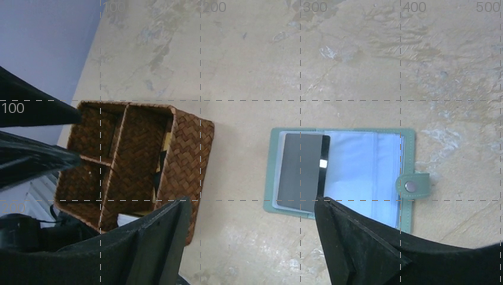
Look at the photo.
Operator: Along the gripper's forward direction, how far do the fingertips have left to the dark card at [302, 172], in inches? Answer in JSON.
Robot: {"estimate_in": 4.8}
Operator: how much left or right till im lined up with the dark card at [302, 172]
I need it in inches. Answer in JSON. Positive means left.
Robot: {"left_in": -2.3}
